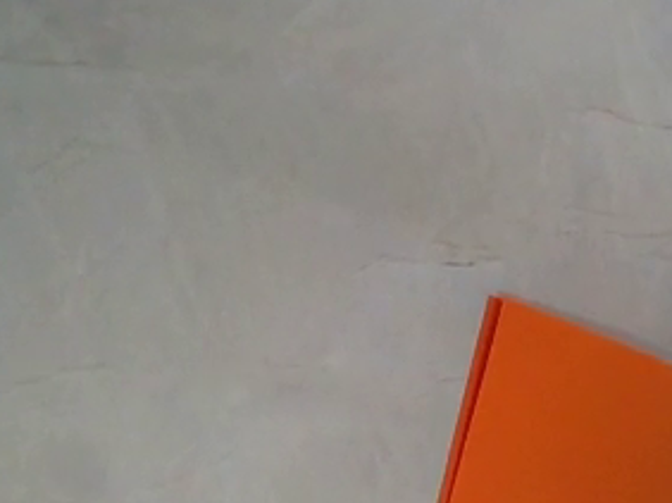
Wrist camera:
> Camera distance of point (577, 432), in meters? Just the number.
0.237
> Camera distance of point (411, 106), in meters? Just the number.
0.218
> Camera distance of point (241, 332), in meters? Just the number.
0.191
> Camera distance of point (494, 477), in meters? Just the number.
0.221
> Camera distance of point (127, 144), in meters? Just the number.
0.183
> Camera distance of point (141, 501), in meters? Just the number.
0.177
